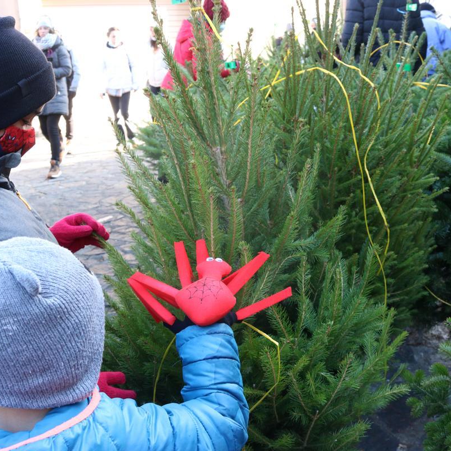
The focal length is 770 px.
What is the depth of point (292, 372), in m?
1.126
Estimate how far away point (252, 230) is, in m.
1.302
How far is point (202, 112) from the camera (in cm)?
125.3
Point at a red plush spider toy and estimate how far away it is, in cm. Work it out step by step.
Pixel: (203, 289)
Endpoints: (133, 291), (288, 287)
Size in the image = √((288 − 133)² + (291 − 287)²) = 155 px
Actual size ≈ 21.1 cm
Depth = focal length × actual size ÷ size in the image = 770 × 21.1 ÷ 155 = 104.8 cm
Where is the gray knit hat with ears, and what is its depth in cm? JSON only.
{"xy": [26, 323], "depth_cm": 87.5}
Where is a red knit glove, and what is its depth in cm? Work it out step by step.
Pixel: (78, 231)
Endpoints: (49, 229), (109, 234)
Size in the image = √((109 − 49)² + (234 − 229)²) = 60 px
Actual size ≈ 11.1 cm
Depth = focal length × actual size ÷ size in the image = 770 × 11.1 ÷ 60 = 142.4 cm
